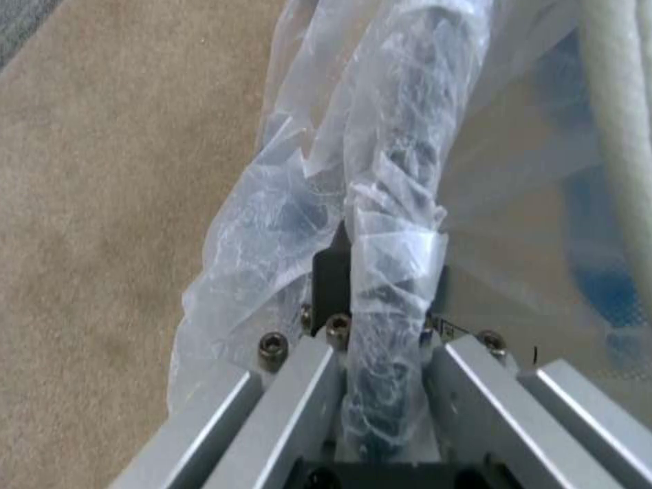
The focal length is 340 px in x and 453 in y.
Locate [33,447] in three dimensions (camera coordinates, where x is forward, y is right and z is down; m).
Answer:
(0.360, -0.323, 0.168)

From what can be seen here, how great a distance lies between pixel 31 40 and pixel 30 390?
0.372 metres

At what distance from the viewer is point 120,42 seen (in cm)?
48.8

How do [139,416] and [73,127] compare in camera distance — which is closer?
[139,416]

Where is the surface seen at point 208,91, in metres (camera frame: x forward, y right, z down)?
(0.483, -0.171, -0.168)

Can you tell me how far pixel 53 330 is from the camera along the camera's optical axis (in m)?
0.389

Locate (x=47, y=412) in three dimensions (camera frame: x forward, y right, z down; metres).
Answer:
(0.369, -0.316, 0.143)

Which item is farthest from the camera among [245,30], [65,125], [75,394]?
[245,30]

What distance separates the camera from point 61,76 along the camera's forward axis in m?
0.461

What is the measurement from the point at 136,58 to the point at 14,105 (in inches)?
6.48

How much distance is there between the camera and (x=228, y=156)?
0.464 metres

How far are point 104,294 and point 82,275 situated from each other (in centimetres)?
3.4

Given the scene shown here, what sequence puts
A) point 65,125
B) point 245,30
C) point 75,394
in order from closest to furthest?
point 75,394 < point 65,125 < point 245,30

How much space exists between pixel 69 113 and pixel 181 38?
17.4 cm

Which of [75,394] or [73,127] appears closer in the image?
[75,394]

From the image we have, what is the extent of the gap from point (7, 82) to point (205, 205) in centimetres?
31.1

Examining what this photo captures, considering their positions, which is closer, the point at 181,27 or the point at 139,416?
the point at 139,416

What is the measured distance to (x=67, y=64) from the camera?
1.529 feet

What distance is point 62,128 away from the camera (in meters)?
0.444

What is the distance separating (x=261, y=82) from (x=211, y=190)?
0.482ft

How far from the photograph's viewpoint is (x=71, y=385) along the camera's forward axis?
378 mm

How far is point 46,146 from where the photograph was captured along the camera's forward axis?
437 mm

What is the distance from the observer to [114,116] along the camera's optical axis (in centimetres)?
45.7
